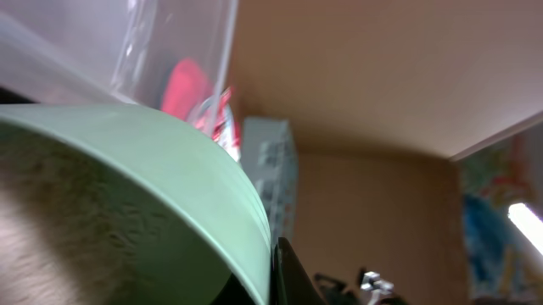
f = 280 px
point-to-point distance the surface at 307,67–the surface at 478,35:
323 mm
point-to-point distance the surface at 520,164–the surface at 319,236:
2240 mm
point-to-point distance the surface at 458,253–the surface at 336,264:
480 mm
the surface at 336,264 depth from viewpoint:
1132 mm
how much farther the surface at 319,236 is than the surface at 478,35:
693 mm
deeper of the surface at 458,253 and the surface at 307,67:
The surface at 458,253
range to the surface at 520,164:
2315 mm
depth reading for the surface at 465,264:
1068 mm
